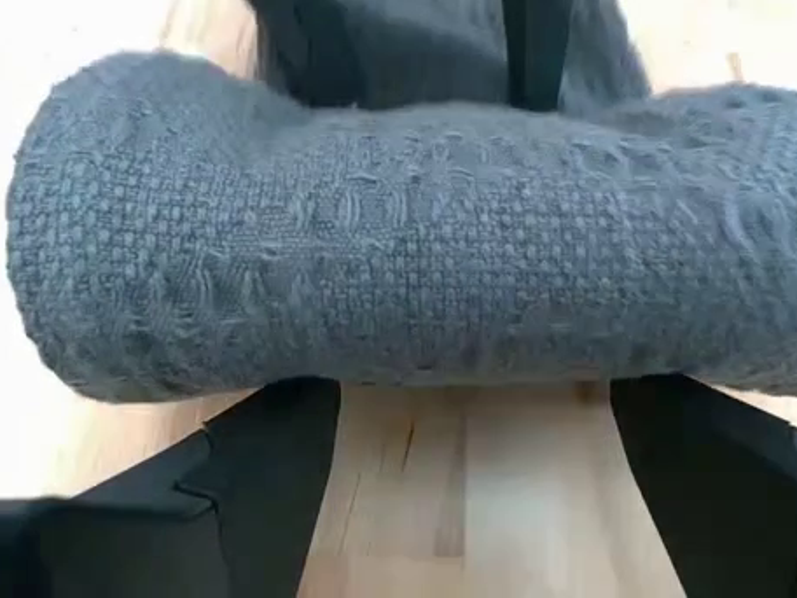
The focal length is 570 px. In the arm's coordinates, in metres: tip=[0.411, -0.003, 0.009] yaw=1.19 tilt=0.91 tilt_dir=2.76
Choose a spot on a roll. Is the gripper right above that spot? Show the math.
Roll: pixel (467, 231)
Going straight down, the gripper lands at: (487, 381)
Gap right in the image ≈ -0.006 m
Gap up in the image ≈ 0.000 m
Image right, in the arm's axes = (cos(yaw), sin(yaw)) = (cos(1.19), sin(1.19)) = (0.372, 0.928)
Image up, in the arm's axes = (-sin(yaw), cos(yaw)) = (-0.928, 0.372)
Move = gap right × image right + gap up × image up = -0.006 × (0.372, 0.928) + 0.000 × (-0.928, 0.372) = (-0.002, -0.006) m
Target = tip + move = (0.411, -0.003) + (-0.002, -0.006) = (0.409, -0.009) m
Distance to move = √((-0.002)² + (-0.006)²) = 0.006 m
Lined up (within 0.02 m)? 0.006 < 0.02, so yes
